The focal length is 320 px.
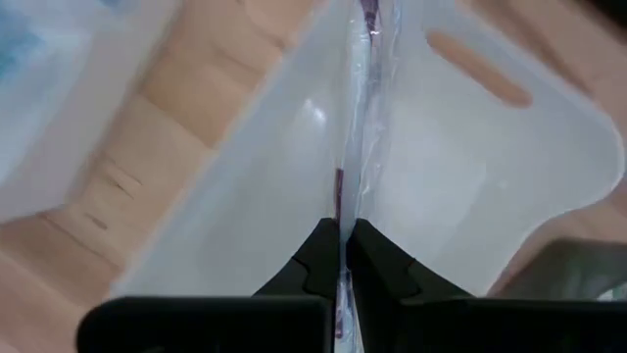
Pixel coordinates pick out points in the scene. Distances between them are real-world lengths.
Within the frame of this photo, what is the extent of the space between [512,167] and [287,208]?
0.152 m

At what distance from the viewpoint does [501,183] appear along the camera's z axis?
210mm

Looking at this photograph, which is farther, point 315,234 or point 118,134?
point 118,134

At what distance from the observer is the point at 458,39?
212mm

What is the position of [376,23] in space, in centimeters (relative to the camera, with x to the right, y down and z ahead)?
(4.1, -10.1, 20.7)

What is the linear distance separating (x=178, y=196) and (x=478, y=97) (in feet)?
0.682

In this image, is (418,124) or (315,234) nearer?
(315,234)

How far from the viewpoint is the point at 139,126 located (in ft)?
0.671

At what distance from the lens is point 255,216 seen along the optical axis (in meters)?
0.206

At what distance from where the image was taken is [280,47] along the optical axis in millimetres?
207

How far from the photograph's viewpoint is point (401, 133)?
0.207m

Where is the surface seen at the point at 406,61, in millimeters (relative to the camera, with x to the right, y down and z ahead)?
(61, -77, 209)

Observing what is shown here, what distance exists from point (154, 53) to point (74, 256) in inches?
5.50

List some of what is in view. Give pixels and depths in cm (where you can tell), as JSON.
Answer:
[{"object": "handle", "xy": [346, 196]}, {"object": "white tray", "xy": [461, 185], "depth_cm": 20.9}]

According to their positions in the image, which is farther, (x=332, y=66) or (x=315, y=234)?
(x=332, y=66)

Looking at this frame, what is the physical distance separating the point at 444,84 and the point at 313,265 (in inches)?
7.19

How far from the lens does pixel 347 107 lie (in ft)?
0.679

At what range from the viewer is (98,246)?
203mm
